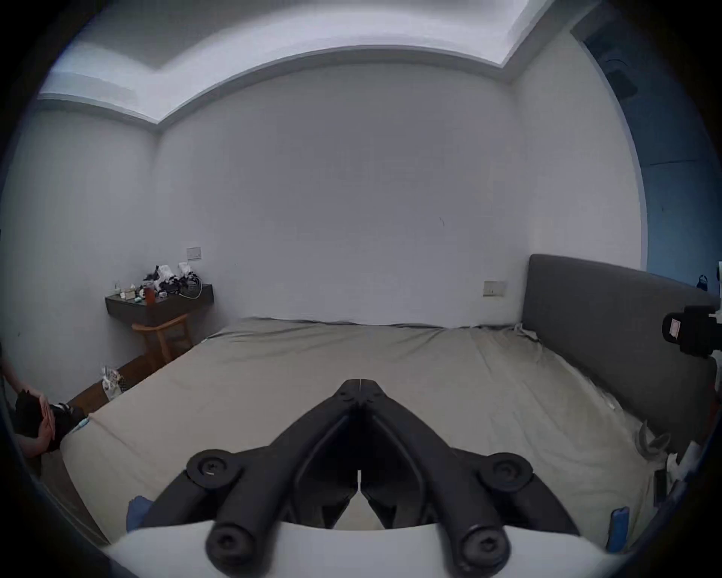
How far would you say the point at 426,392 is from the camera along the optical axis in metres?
0.686

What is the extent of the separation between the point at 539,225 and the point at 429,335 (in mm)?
1084

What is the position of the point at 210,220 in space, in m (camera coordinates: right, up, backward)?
(-1.109, 0.511, -1.267)

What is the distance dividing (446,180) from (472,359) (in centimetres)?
100.1

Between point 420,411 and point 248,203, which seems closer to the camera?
point 420,411

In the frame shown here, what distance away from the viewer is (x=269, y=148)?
112.9 centimetres

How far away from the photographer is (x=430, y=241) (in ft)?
3.921

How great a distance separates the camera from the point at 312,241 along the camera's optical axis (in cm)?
124.9

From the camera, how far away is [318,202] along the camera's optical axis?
119.5 centimetres

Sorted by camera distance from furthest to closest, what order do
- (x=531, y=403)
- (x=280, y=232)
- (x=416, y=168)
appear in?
(x=280, y=232) → (x=416, y=168) → (x=531, y=403)

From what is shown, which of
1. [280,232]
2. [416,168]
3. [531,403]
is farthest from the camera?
[280,232]

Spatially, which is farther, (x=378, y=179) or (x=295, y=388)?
(x=378, y=179)

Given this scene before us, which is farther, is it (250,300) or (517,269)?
(250,300)

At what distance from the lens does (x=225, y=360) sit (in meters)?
0.831

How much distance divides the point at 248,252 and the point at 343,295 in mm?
709

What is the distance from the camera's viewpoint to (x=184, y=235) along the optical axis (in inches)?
51.60

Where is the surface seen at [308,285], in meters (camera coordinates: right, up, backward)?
(-0.328, 0.025, -1.314)

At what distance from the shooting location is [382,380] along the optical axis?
77.1cm

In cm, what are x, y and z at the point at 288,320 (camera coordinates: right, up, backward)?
(-47.9, -20.5, -135.7)

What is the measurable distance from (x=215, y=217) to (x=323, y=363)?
1.280 m

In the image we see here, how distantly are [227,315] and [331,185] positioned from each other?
120.0cm

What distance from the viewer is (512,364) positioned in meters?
0.792

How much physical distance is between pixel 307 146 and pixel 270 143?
0.273 meters
